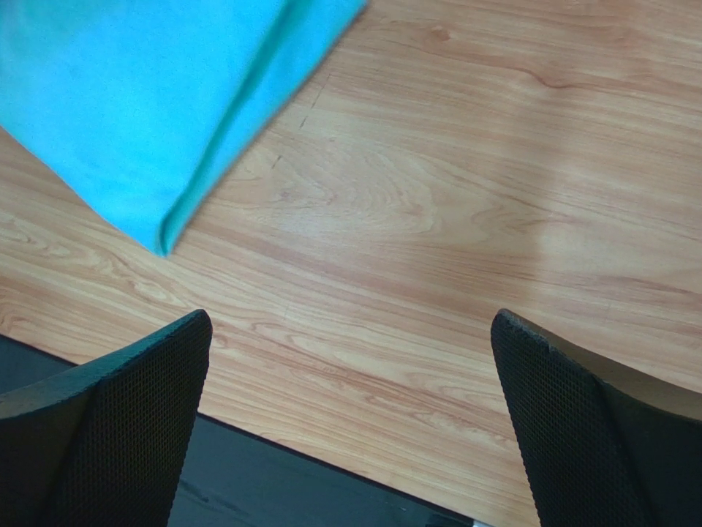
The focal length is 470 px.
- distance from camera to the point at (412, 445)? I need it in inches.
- Maybe 11.2 inches.
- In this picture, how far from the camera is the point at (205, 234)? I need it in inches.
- 11.6 inches, roughly.
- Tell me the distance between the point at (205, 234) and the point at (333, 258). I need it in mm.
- Roughly 85 millimeters in a straight line.
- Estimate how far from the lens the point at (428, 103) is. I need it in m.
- Its depth is about 0.246 meters.
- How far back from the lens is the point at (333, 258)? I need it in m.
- That's 0.276 meters.
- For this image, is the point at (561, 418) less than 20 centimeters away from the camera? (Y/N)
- Y
